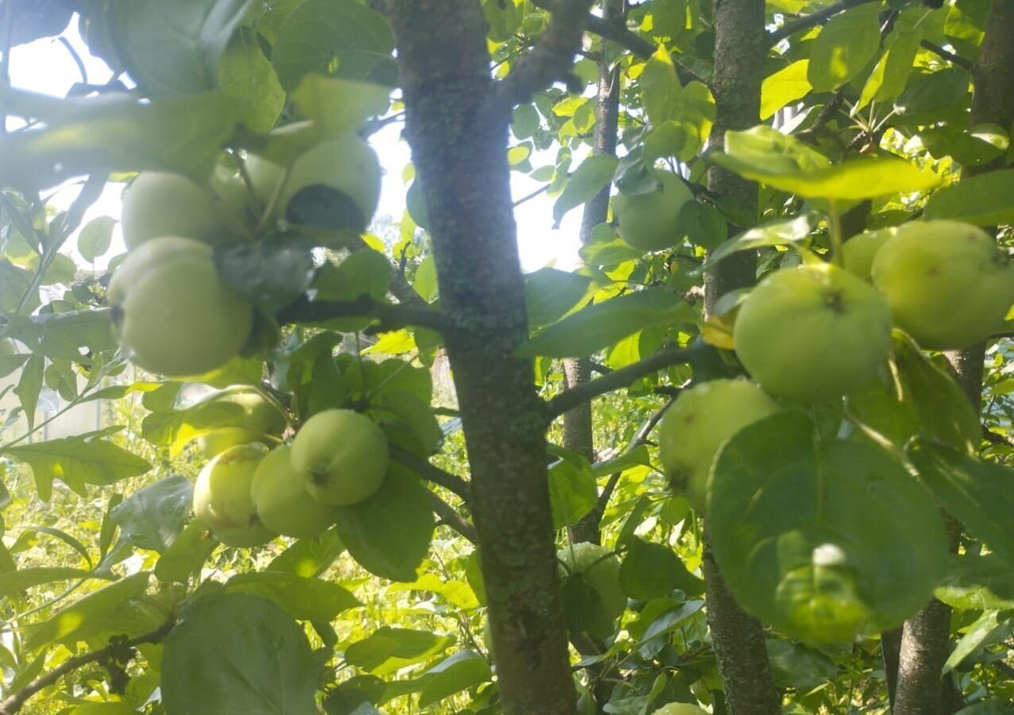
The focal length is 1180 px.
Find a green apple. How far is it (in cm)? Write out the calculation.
Position in the image: (813, 332)
Endpoints: (732, 338), (890, 327)
Size in pixels = sqrt((890 - 732)**2 + (338 - 327)**2) = 158 px
True size ~ 5.3 cm
Depth = focal length * true size / size in pixels = 1180 * 5.3 / 158 = 39.6 cm
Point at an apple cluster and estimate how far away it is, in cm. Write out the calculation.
Position in the image: (207, 220)
Endpoints: (120, 338), (353, 133)
Size in pixels = sqrt((353 - 120)**2 + (338 - 133)**2) = 310 px
True size ~ 10.9 cm
Depth = focal length * true size / size in pixels = 1180 * 10.9 / 310 = 41.5 cm
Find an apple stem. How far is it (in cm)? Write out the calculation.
Position in the image: (836, 234)
Endpoints: (833, 201), (838, 267)
Size in pixels = sqrt((838 - 833)**2 + (267 - 201)**2) = 66 px
True size ~ 2.4 cm
Depth = focal length * true size / size in pixels = 1180 * 2.4 / 66 = 42.9 cm
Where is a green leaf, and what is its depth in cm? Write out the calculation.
Position in the image: (822, 531)
Endpoints: (716, 462), (926, 600)
Size in pixels = sqrt((926 - 716)**2 + (600 - 462)**2) = 251 px
True size ~ 8.2 cm
Depth = focal length * true size / size in pixels = 1180 * 8.2 / 251 = 38.5 cm
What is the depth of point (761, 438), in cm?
39.8
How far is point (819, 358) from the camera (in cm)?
39.1
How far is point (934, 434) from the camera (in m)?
0.43
